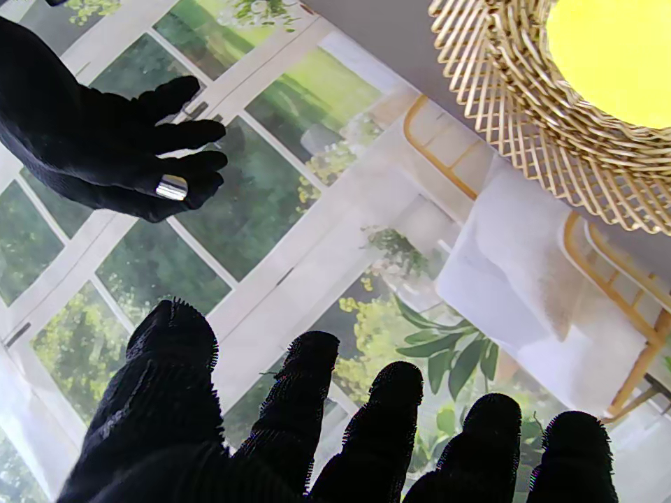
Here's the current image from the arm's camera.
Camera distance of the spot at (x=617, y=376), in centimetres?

50.6

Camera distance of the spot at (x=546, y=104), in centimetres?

33.3

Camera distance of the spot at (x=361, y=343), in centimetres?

58.2

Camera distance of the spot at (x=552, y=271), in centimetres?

53.3

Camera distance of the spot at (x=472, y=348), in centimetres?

54.8

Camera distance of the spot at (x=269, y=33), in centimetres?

72.4

